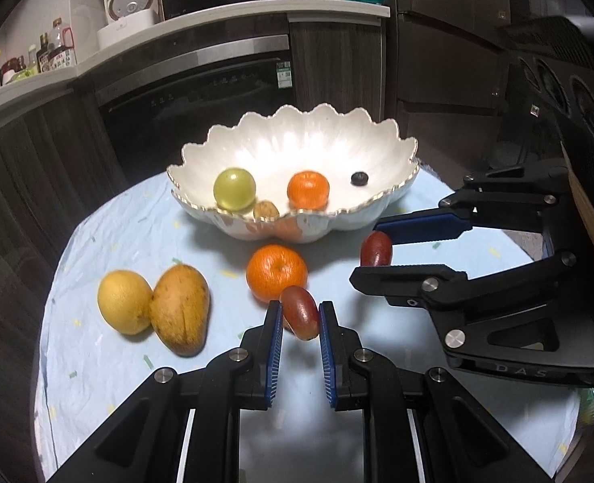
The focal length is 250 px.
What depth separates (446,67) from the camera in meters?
0.599

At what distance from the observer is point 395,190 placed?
196 millimetres

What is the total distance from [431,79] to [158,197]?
0.890m

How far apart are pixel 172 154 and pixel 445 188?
72.3 centimetres

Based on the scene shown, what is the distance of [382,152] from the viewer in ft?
0.959

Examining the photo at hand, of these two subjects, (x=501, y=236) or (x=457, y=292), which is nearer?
(x=457, y=292)

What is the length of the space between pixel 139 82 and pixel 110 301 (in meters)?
0.656

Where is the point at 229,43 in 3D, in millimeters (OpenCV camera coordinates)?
(-185, -541, 497)

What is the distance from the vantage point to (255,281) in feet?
0.580

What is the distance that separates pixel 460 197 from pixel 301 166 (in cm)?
25.6

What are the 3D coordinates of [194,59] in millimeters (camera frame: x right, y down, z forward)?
(-280, -495, 496)

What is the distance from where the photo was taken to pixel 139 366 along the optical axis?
154mm

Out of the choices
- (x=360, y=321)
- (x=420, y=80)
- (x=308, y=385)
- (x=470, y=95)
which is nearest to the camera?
(x=308, y=385)

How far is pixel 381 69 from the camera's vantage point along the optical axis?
66.3cm

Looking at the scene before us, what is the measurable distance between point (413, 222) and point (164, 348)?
205mm

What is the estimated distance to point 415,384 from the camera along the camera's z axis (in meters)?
0.064

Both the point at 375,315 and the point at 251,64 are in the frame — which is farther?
the point at 251,64

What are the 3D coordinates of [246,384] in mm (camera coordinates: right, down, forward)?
(-16, 45, 68)

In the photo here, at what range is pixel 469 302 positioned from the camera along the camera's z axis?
71 mm

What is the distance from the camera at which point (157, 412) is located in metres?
0.048

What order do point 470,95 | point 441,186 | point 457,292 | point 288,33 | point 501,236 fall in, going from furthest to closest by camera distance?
point 470,95
point 288,33
point 441,186
point 501,236
point 457,292

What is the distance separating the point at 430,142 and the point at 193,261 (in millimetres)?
913

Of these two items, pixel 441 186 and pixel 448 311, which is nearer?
pixel 448 311
